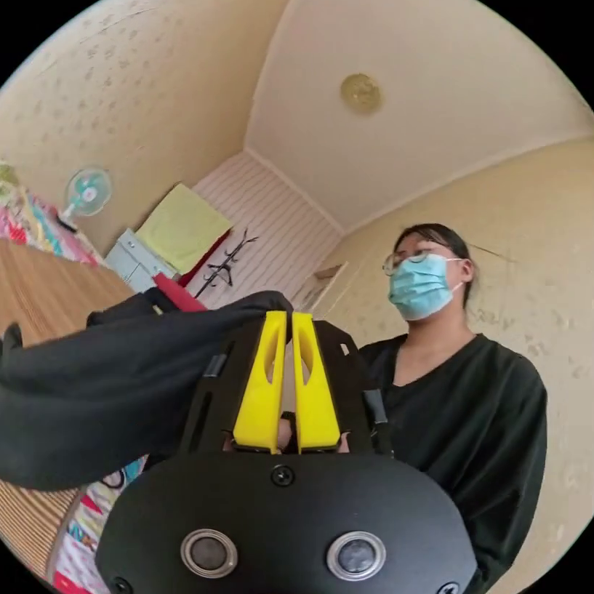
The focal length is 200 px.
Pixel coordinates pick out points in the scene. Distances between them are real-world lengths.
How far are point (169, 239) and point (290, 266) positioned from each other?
1.722m

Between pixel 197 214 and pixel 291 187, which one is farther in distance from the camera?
pixel 291 187

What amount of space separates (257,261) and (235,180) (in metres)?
1.306

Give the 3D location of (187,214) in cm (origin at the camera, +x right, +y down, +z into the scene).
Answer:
(-134.3, -104.0, 223.9)

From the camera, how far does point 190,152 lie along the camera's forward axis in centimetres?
195.2

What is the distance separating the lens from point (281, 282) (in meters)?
3.055

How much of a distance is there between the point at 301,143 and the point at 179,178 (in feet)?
5.321

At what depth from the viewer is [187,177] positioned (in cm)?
227.9

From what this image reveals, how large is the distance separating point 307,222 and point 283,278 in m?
0.990

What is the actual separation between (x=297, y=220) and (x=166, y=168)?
77.76 inches

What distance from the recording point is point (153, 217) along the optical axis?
6.826 ft

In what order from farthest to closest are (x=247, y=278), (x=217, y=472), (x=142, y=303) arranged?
(x=247, y=278), (x=142, y=303), (x=217, y=472)

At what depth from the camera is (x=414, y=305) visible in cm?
31.8

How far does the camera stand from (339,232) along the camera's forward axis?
3356 mm

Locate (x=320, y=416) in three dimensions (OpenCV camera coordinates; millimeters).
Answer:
(8, 42, 65)

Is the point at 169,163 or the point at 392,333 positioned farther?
the point at 169,163

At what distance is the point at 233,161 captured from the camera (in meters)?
2.751

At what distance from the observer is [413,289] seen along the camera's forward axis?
31.3cm

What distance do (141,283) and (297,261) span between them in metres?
2.162

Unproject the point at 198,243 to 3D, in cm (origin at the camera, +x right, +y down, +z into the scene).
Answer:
(-120.0, -67.4, 231.3)

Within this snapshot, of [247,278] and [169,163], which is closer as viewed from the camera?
[169,163]

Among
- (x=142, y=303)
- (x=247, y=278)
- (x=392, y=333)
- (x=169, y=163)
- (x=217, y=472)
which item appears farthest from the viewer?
(x=247, y=278)

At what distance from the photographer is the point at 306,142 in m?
2.227
